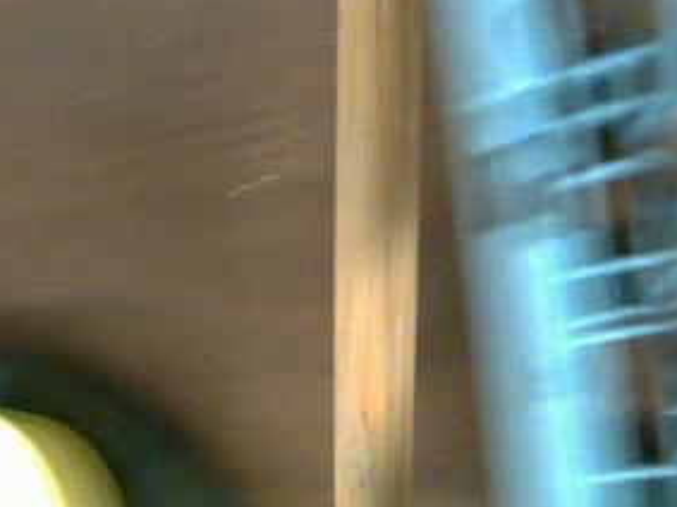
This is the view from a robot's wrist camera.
(1) which one is more distant the point at [209, 149] or the grey dishwasher rack at [568, 355]
Solution: The point at [209, 149]
(2) From the camera, how far is the point at [563, 194]? Measure in centimetres.
Solution: 26.7 cm
(3) Which has the larger distance to the camera, the point at [94, 202] or the point at [611, 371]?
Solution: The point at [94, 202]
(4) How far is the point at [316, 3] from me, looking through this camera? Measure in centimetres.
Solution: 31.7 cm
(5) How far does the point at [41, 405] lie from the point of view of this shot? Measure in centimetres.
Solution: 33.6 cm
(6) Give me the range from the camera to the point at [498, 381]. Measure in centimetres.
Solution: 27.2 cm
(7) Estimate how far the point at [563, 194] lies from the grey dishwasher rack at [568, 355] in the physical scene. Measure in centimetres.
Solution: 5.5 cm
(8) The point at [41, 405] to the point at [611, 371], how far? Measure in centimetres.
Solution: 23.5 cm
